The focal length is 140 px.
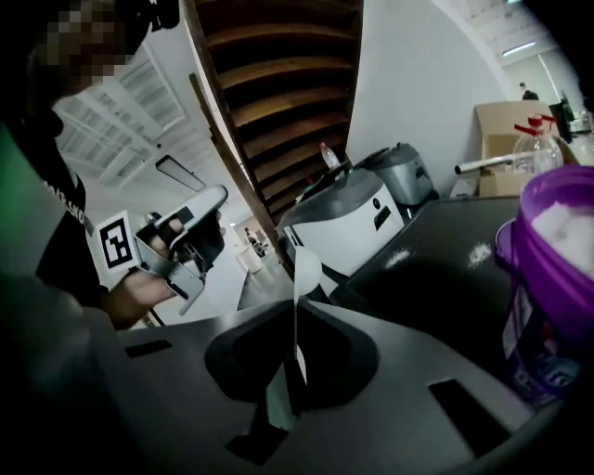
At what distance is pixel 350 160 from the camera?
1.662m

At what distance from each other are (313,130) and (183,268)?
145.6cm

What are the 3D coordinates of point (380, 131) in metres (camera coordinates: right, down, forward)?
(0.826, -1.004, 1.087)

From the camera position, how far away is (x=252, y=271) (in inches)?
154.16

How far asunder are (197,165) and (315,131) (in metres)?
2.096

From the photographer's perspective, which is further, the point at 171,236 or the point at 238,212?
the point at 238,212

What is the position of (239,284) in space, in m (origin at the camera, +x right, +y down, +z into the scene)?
(-1.273, 1.166, 2.911)

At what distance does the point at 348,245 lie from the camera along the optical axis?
51.6 centimetres

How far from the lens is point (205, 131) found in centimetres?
120.8

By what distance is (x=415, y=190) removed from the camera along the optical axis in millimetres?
772

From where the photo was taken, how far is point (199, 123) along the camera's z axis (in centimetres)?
104.9

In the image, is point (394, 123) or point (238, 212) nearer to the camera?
point (394, 123)

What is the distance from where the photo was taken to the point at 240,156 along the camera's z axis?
3.308 feet

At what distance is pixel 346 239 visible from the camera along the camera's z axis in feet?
1.679

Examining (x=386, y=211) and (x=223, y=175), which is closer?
(x=386, y=211)

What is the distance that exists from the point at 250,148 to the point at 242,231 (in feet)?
12.980

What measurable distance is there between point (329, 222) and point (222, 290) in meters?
2.426
